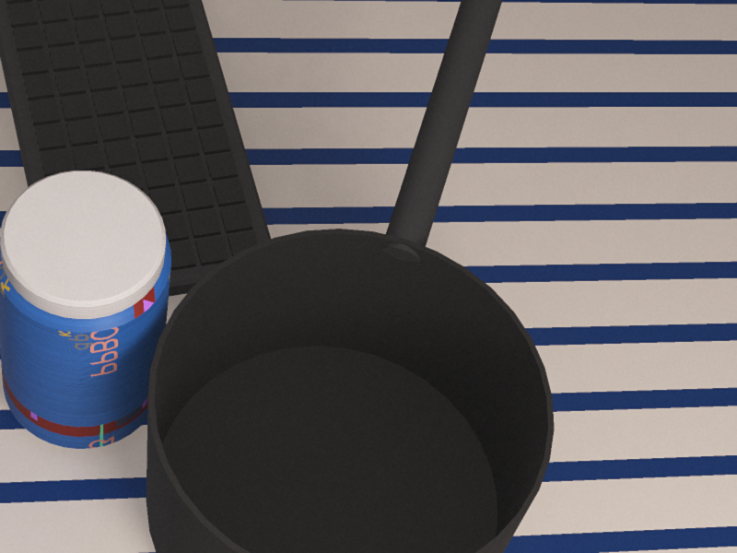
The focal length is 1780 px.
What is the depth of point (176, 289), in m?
1.015
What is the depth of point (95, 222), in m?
0.864
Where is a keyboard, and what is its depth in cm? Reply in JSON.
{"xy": [135, 115], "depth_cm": 106.6}
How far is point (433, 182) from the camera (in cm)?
94.1
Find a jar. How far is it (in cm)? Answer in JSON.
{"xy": [81, 306], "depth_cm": 84.0}
